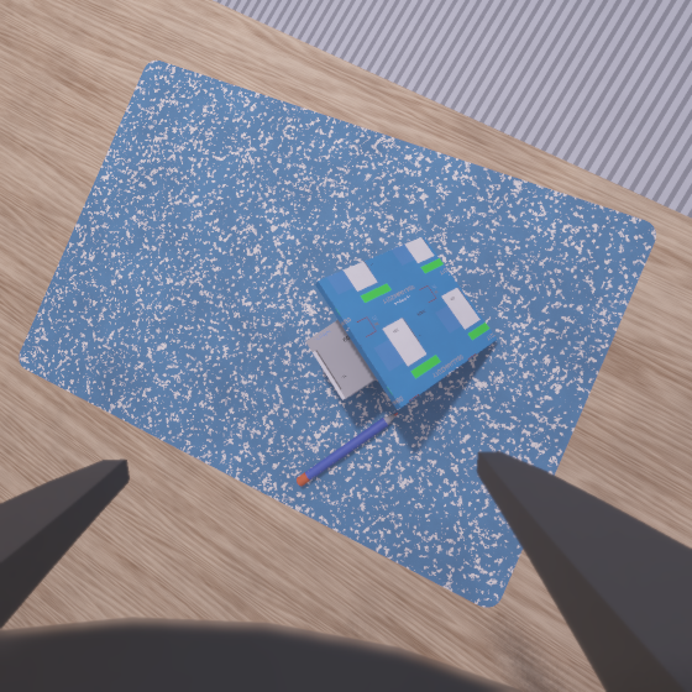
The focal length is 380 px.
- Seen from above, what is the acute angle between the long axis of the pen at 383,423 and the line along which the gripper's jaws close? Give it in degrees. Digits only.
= 34
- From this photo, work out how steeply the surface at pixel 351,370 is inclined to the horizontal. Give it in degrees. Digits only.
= 0
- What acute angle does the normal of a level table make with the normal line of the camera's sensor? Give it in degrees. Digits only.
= 9
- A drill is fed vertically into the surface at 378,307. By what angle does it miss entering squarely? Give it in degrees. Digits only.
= 34
